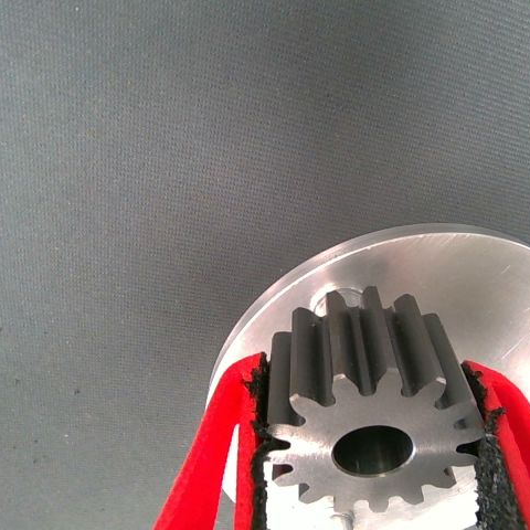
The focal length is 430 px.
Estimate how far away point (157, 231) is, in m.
0.108
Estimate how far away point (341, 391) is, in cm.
7.3
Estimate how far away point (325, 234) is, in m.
0.116
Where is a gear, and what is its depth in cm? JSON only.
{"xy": [373, 409], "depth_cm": 7.5}
